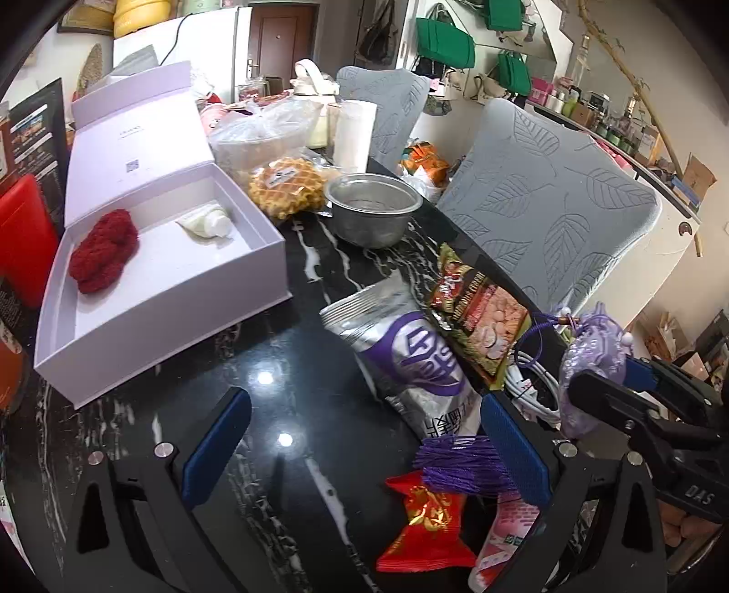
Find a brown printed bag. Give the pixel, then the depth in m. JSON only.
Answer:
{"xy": [479, 315], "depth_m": 0.190}

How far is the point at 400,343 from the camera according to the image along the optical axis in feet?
0.48

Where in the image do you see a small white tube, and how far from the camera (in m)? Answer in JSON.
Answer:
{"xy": [205, 224], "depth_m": 0.246}

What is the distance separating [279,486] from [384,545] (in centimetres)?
7.1

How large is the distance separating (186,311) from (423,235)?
0.26 metres

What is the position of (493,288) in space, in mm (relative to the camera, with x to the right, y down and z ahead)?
(100, -16, 197)

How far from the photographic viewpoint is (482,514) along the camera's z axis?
0.429 feet

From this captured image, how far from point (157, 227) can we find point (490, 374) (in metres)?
0.39

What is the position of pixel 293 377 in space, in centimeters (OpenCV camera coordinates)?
(-4.7, 4.7, 18.3)

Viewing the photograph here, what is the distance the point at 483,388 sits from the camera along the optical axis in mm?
195

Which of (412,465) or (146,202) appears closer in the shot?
(412,465)

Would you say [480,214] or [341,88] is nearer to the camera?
[480,214]

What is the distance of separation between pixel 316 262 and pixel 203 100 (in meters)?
0.69

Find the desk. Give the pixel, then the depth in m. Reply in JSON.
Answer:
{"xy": [292, 365], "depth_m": 0.189}

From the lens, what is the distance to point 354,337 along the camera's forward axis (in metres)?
0.15

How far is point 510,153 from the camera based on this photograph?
0.46 metres

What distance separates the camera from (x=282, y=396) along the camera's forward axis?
6.79 inches

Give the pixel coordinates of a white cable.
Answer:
(536,388)

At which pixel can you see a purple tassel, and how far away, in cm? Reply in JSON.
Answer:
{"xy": [460, 463], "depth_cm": 12.2}

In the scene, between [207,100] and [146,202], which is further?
[207,100]

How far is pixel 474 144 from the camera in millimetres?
521

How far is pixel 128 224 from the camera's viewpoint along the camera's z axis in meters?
0.22
